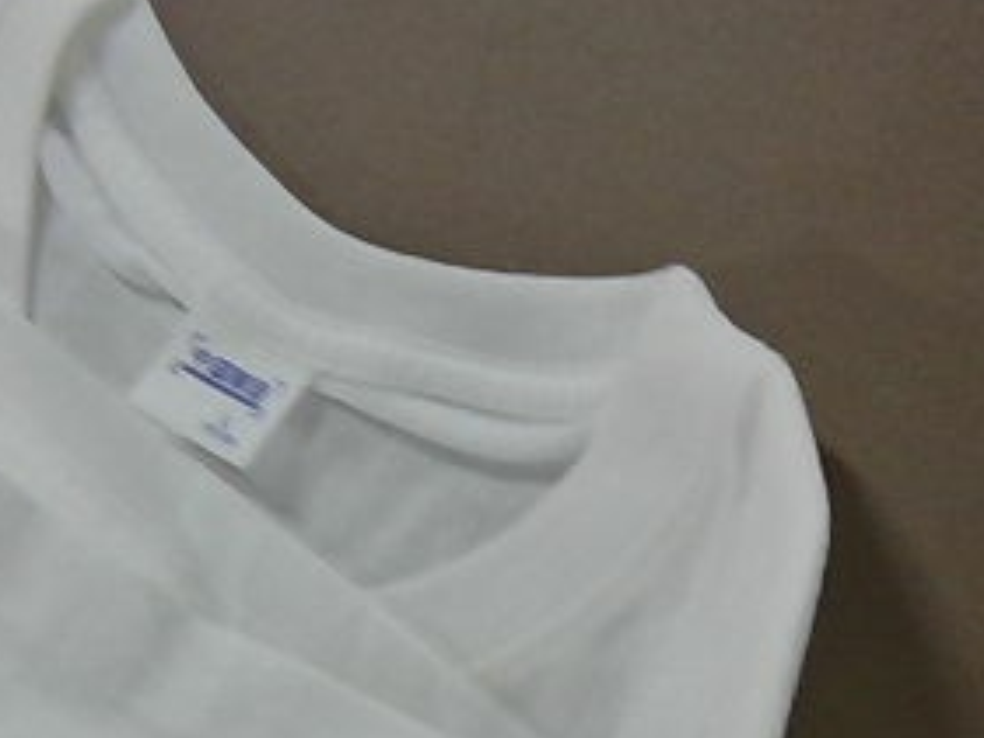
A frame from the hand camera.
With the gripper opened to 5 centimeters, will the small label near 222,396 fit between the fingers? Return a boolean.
true

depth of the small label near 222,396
31.2 centimeters

